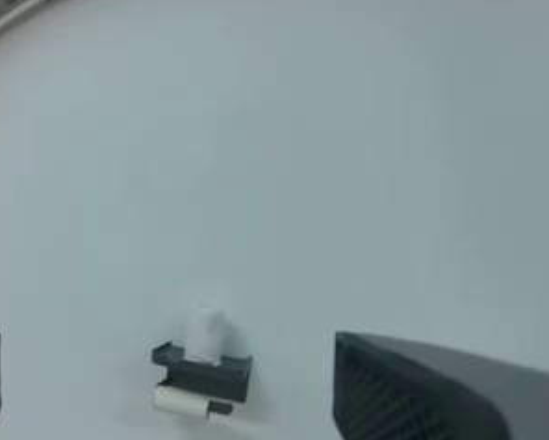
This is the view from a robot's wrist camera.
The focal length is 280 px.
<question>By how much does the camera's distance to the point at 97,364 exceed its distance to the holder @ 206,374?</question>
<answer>Close to 106 millimetres.</answer>
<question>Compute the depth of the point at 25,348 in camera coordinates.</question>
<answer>About 527 millimetres.</answer>
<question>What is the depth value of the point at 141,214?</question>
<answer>Maybe 572 millimetres.</answer>
